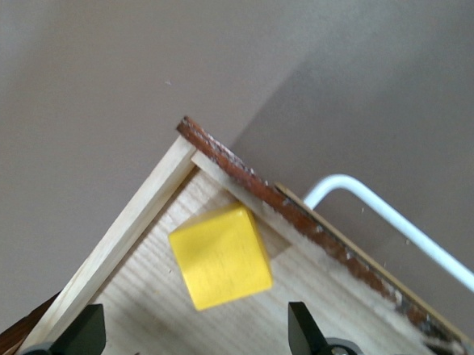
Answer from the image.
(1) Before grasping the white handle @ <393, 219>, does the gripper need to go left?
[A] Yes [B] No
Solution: B
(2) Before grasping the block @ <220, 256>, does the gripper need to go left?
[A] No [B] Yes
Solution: A
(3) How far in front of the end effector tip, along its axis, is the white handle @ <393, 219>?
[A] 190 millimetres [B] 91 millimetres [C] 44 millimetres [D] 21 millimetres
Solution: D
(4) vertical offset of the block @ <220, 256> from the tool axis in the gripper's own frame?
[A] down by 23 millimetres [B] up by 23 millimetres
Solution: B
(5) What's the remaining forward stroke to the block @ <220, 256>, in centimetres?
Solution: 1.6 centimetres
